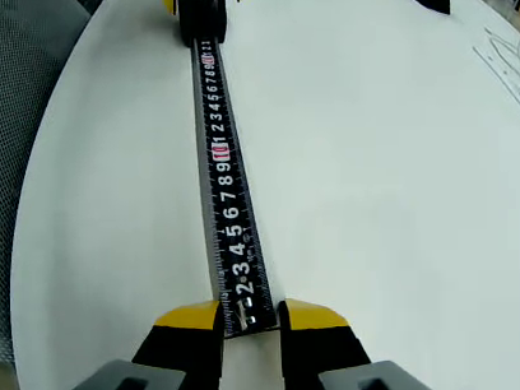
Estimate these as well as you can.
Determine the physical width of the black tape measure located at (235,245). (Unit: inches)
Roughly 1.0 in
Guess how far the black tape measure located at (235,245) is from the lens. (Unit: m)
Roughly 0.137 m
